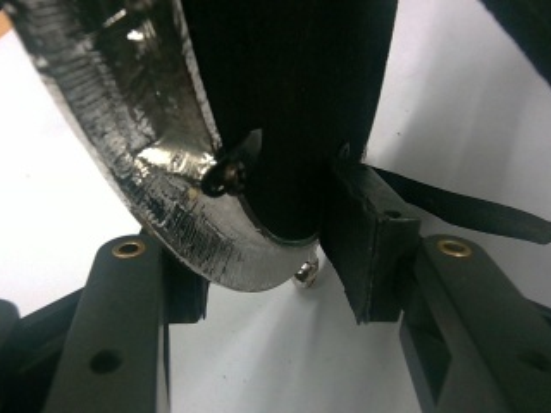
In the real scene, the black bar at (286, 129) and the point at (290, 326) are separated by 3 inches, point to point.
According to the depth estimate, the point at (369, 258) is 3 inches from the camera.
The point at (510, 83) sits 7 inches from the camera.
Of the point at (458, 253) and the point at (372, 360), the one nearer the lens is the point at (458, 253).
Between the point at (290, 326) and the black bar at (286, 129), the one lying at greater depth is the point at (290, 326).
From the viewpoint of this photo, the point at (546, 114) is 7 inches away.
